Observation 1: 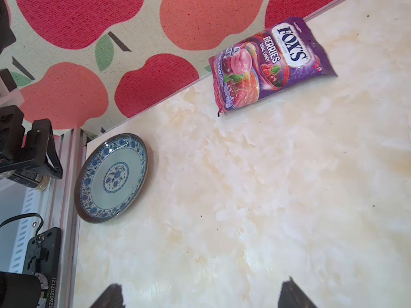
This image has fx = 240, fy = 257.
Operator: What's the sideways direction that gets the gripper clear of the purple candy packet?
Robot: left
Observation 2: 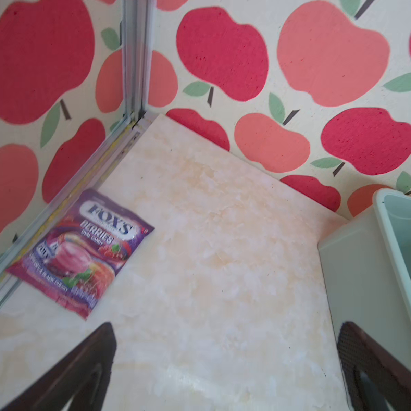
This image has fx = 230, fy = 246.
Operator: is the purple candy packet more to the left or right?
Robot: left
